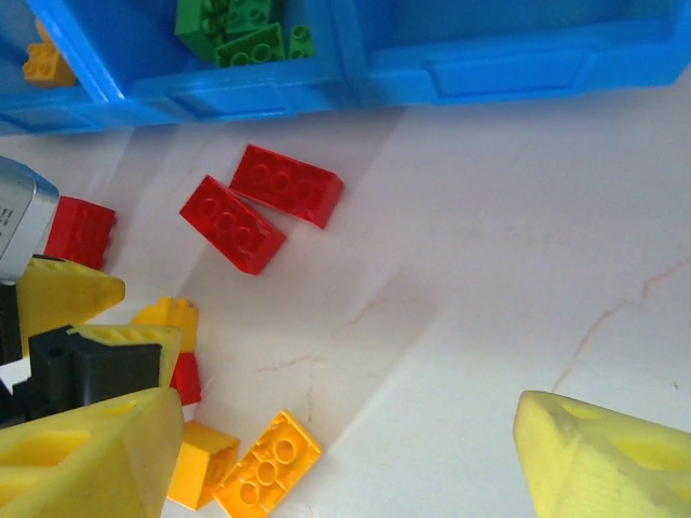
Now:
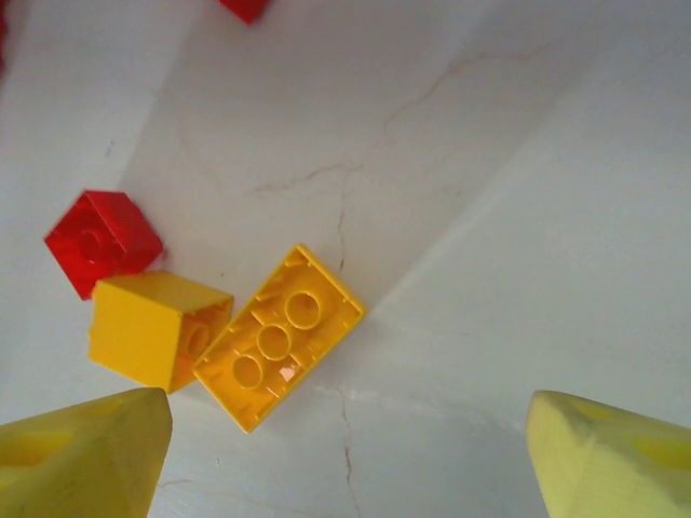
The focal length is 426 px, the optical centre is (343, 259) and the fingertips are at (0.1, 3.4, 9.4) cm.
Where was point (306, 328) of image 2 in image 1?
[286, 463]
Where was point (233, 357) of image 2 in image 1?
[240, 484]
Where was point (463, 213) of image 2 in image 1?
[380, 388]
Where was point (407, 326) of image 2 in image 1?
[349, 460]
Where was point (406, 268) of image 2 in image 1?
[348, 422]
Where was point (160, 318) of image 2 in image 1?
[194, 457]
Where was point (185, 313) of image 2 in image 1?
[211, 453]
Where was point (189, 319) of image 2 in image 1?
[213, 458]
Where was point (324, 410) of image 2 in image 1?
out of view
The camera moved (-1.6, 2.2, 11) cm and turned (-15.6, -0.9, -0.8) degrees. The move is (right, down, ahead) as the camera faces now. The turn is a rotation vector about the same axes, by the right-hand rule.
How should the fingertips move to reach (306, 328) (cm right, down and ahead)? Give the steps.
Same point in image 1: (286, 463)
Lens distortion: small
With the camera's turn undone = (286, 463) rotated by (15.6, 0.9, 0.8) degrees = (295, 333)
Shift in x = 295 - 306 = -11 px
Pixels from centre = 295 - 343 = -48 px
Depth = (focal length * move right - pixels from centre * move ahead) / shift = (426 * (-1.6) - (-48) * 11) / (-11) = (-681.6 - (-528)) / (-11) = -153.6 / (-11) = 14.0 cm
Right of the camera = (x - centre x) * depth / focal length = (306 - 343) * 14.0 / 426 = -1.2 cm
Down from the camera = (y - centre y) * depth / focal length = (328 - 259) * 14.0 / 426 = 2.3 cm
Offset = (right, down, depth) - fingertips = (-1.2, 2.3, 14.0) - (0.1, 3.4, 9.4) = (-1.3, -1.1, 4.6) cm
Between the fingers? no
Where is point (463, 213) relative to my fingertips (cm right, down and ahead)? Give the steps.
Same point in image 1: (380, 388)
Lens distortion: small
With the camera's turn undone = (380, 388) rotated by (15.6, 0.9, 0.8) degrees = (384, 269)
Shift in x = 384 - 463 = -79 px
Pixels from centre = 384 - 343 = 41 px
Depth = (focal length * move right - pixels from centre * move ahead) / shift = (426 * (-1.6) - 41 * 11) / (-79) = (-681.6 - 451) / (-79) = -1132.6 / (-79) = 14.3 cm
Right of the camera = (x - centre x) * depth / focal length = (463 - 343) * 14.3 / 426 = 4.0 cm
Down from the camera = (y - centre y) * depth / focal length = (213 - 259) * 14.3 / 426 = -1.5 cm
Offset = (right, down, depth) - fingertips = (4.0, -1.5, 14.3) - (0.1, 3.4, 9.4) = (3.9, -4.9, 4.9) cm
Between the fingers? no
